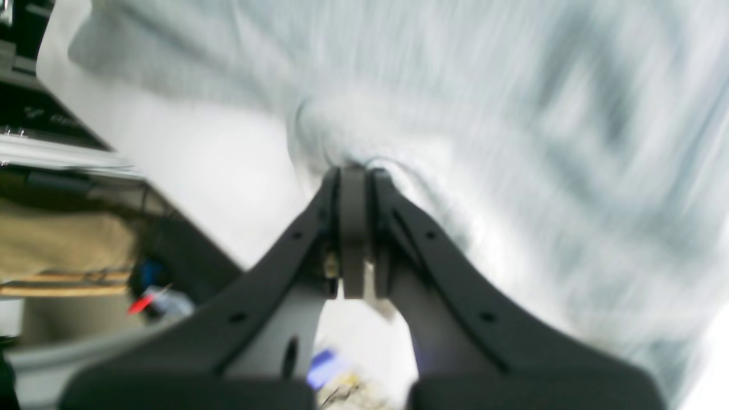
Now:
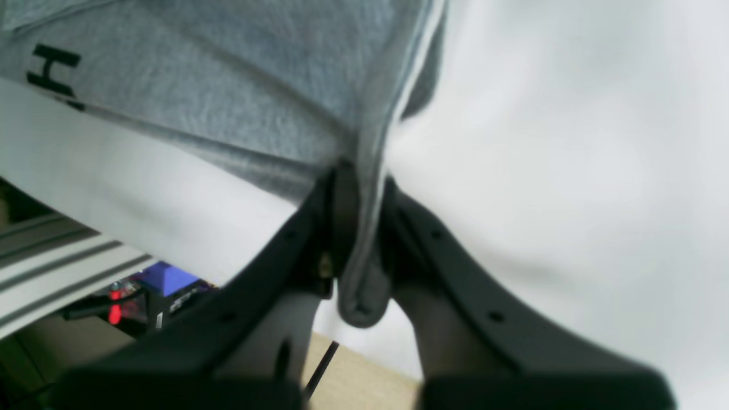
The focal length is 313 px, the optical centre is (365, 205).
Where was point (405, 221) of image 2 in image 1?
on the gripper
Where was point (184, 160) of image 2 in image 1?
hidden
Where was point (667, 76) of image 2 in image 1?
out of view
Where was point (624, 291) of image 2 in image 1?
out of view
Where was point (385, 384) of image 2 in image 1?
out of view
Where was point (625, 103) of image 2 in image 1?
out of view
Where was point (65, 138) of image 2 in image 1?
hidden
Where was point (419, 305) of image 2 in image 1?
on the gripper
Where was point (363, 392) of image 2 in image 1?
out of view
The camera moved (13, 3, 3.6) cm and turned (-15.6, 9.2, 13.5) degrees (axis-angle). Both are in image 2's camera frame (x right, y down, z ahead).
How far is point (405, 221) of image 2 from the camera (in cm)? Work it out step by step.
In image 1: it moves with the camera, so can't triangulate
Estimated depth ≈ 8.9 cm
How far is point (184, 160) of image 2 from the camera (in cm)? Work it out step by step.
In image 1: hidden, so can't triangulate
Estimated depth ≈ 15.9 cm
